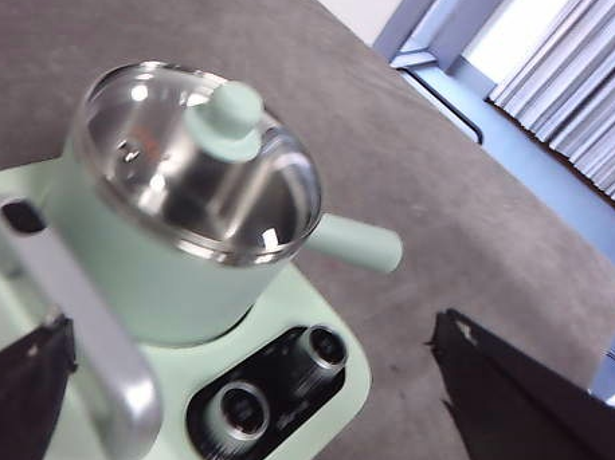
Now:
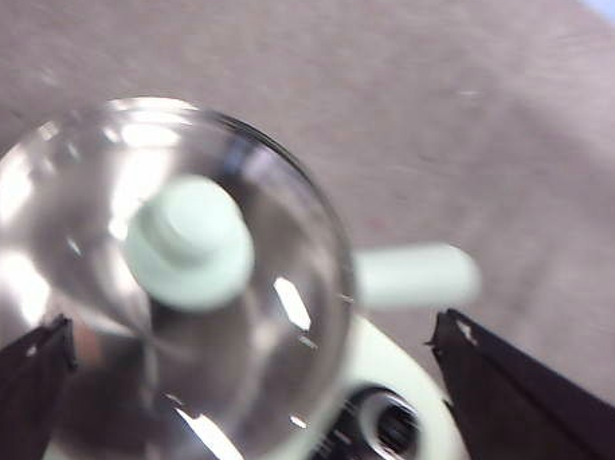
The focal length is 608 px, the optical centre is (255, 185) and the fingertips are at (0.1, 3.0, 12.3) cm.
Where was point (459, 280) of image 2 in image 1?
[389, 252]
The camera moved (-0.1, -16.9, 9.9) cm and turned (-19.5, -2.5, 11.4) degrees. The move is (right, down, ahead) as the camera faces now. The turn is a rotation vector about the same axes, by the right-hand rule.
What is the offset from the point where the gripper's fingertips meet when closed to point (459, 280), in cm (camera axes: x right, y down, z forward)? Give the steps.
Same point in image 1: (389, 252)
Lens distortion: small
With the camera's turn undone = (389, 252) rotated by (19.5, 2.5, -11.4) degrees = (411, 11)
Disparity in y = 11 - 280 = -269 px
Pixels from centre = 11 - 185 = -174 px
Depth = (focal length * move down - pixels from centre * move ahead) / disparity = (608 * (-16.9) - (-174) * 9.9) / (-269) = (-10275.2 - (-1722.6)) / (-269) = -8552.6 / (-269) = 31.8 cm
Right of the camera = (x - centre x) * depth / focal length = (459 - 255) * 31.8 / 608 = 10.7 cm
Down from the camera = (y - centre y) * depth / focal length = (280 - 185) * 31.8 / 608 = 5.0 cm
Offset = (right, down, depth) - fingertips = (10.7, 5.0, 31.8) - (0.1, 3.0, 12.3) = (10.6, 2.0, 19.5) cm
Between the fingers? no
